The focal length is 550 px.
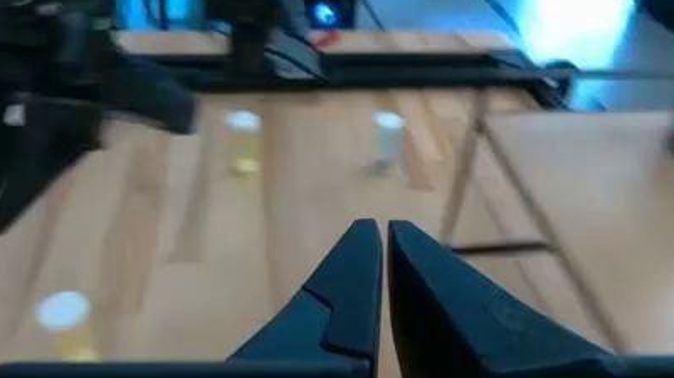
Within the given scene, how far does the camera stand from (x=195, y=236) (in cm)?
48.1

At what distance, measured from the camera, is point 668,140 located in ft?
1.19

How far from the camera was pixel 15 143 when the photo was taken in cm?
30.6

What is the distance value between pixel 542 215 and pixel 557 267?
19.1cm

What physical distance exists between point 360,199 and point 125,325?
23.5 cm

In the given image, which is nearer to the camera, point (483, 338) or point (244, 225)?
point (483, 338)

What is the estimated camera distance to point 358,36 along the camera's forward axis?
0.80 meters

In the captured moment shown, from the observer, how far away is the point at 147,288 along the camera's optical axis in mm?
435

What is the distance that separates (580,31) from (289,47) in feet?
9.26

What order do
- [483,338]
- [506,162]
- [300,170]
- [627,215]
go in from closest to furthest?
[483,338] → [627,215] → [506,162] → [300,170]

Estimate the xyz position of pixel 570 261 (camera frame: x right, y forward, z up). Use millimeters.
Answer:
(119, 280, -37)

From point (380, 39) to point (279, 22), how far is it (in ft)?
0.70

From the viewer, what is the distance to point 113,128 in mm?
602

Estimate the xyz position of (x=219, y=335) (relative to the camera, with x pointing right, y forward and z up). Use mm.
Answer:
(-86, 406, -106)

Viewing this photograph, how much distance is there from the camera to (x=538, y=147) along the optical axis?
0.36 metres

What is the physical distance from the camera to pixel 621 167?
342 millimetres

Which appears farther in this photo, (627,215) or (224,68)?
(224,68)

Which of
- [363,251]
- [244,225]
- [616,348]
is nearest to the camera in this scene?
[363,251]

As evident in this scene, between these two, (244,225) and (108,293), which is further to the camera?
(244,225)

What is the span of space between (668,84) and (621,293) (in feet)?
9.03

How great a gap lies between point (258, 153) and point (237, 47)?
15.7 centimetres

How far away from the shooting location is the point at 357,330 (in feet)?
0.21

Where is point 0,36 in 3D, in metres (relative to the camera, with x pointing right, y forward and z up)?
(-0.169, 0.269, 0.077)
